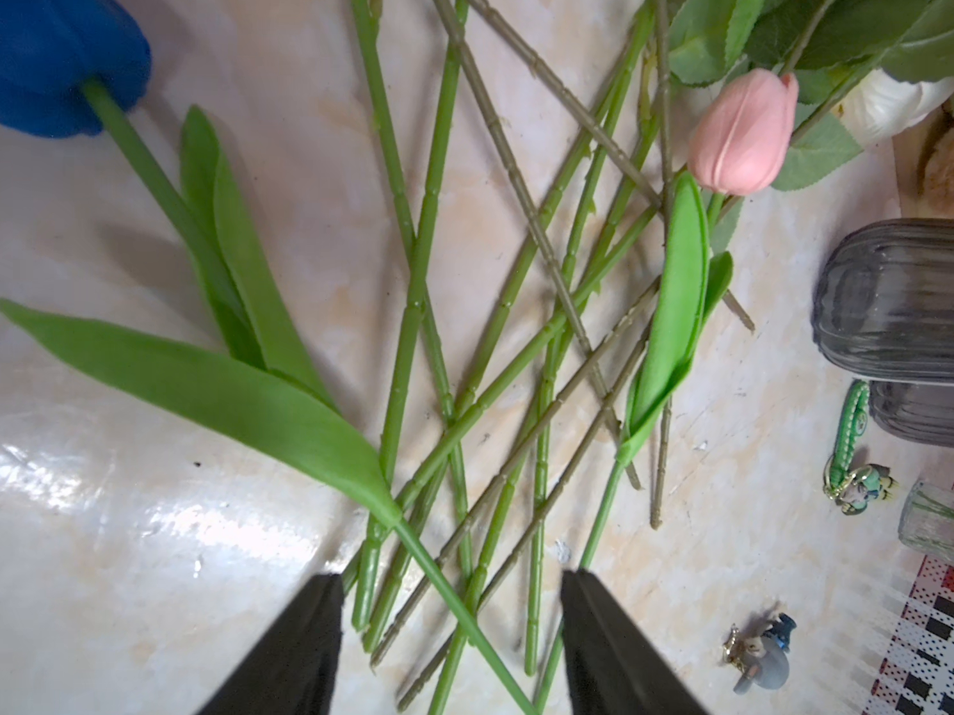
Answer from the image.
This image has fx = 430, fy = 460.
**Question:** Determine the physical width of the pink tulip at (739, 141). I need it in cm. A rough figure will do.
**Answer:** 3 cm.

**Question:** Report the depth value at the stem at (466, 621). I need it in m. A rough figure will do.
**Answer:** 0.16 m.

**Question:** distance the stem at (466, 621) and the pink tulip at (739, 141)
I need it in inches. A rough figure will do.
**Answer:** 8 in.

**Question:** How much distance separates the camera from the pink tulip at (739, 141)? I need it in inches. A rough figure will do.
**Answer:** 6 in.

